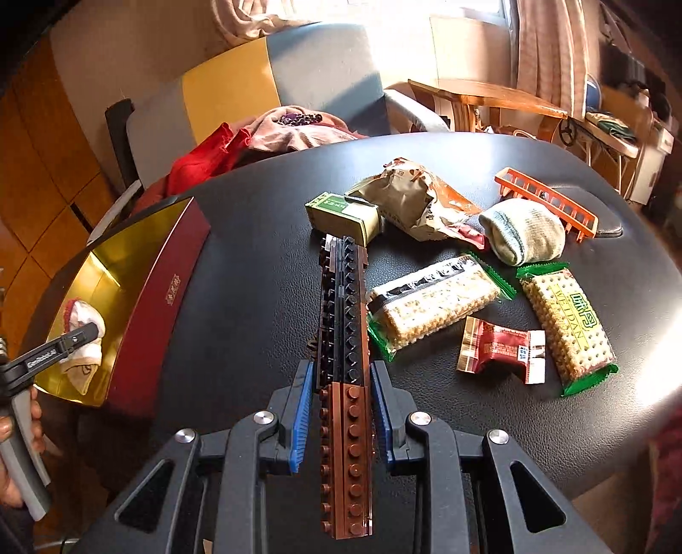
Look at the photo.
the red sweet observed depth: 135 mm
farther one between point <295, 242> and point <160, 155>: point <160, 155>
pale rolled sock in frame: yes
farther from camera (point <304, 380> vs point <245, 369>): point <245, 369>
the green carton camera distance: 231 mm
the black table at pixel <255, 264> distance from viewpoint: 255 mm
